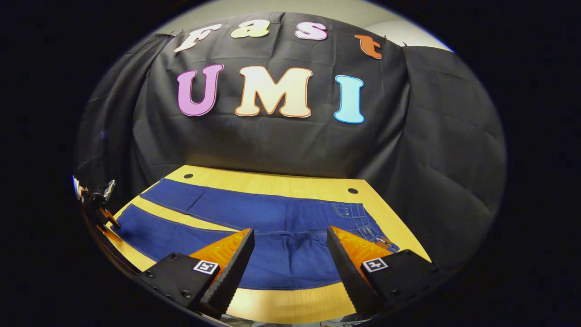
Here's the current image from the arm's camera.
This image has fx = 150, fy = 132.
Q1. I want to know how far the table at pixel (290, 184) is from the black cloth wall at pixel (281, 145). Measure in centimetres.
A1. 22.7 centimetres

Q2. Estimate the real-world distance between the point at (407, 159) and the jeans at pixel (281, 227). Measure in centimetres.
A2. 89.2 centimetres

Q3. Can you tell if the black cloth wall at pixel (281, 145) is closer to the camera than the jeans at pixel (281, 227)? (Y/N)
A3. N

